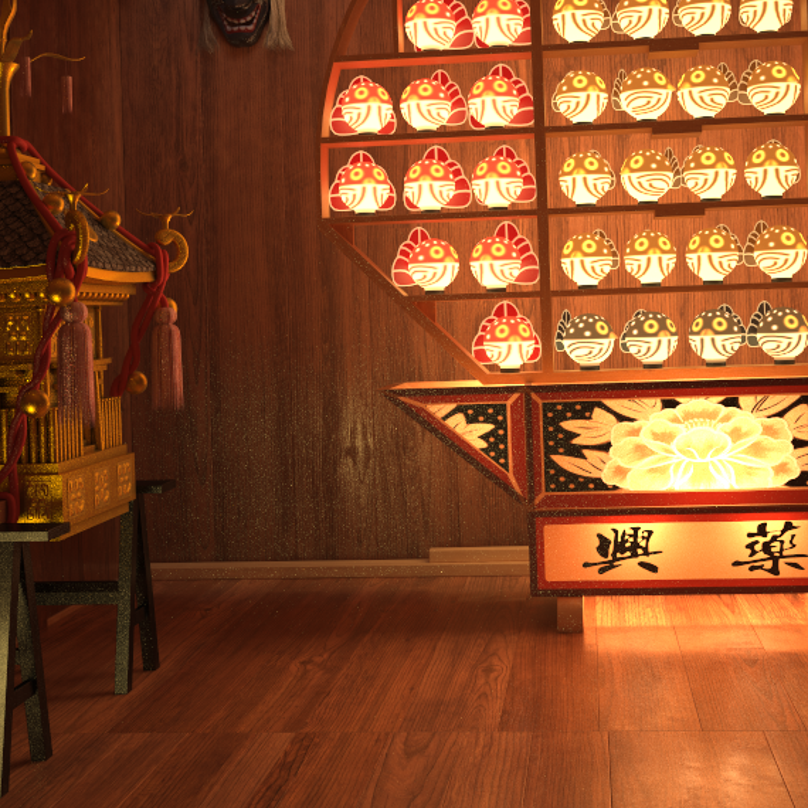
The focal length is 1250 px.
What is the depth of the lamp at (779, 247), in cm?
334.9
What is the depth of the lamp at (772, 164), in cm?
335.4
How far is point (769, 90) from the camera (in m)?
3.287
